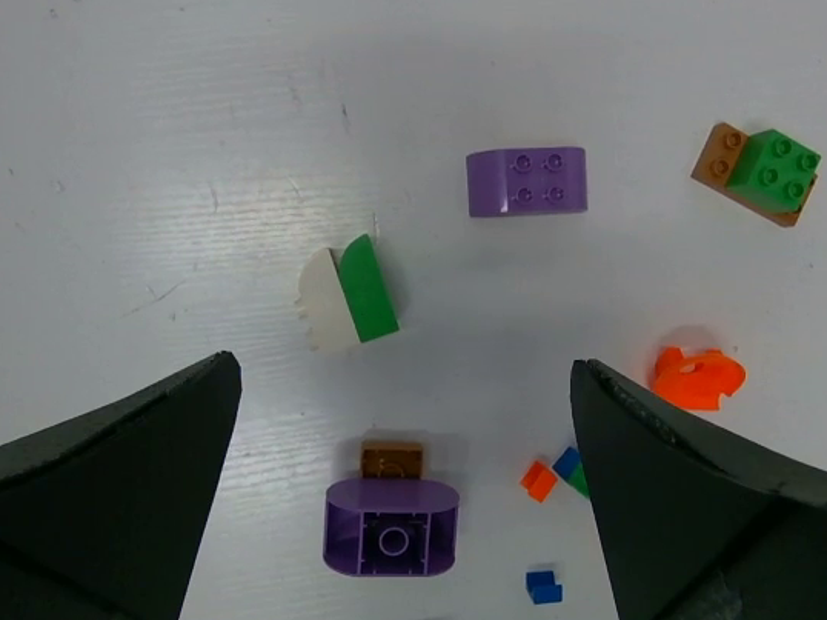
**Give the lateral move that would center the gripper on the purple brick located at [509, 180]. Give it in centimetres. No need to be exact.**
4 centimetres to the right

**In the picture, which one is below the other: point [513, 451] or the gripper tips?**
point [513, 451]

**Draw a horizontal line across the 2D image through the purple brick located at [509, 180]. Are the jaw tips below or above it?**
below

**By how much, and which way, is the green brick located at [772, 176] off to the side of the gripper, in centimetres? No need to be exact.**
18 centimetres to the right

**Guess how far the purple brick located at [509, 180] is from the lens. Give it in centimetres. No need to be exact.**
29 centimetres

